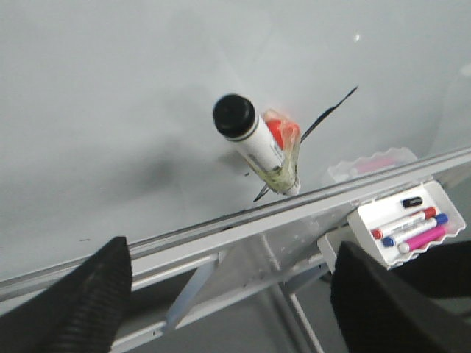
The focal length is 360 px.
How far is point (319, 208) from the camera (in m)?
0.381
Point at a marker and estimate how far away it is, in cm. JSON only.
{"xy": [409, 220], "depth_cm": 54.9}
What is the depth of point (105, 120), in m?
0.131
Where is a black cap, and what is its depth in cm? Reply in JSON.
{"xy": [234, 112], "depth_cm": 12.1}
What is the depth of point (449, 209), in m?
0.590
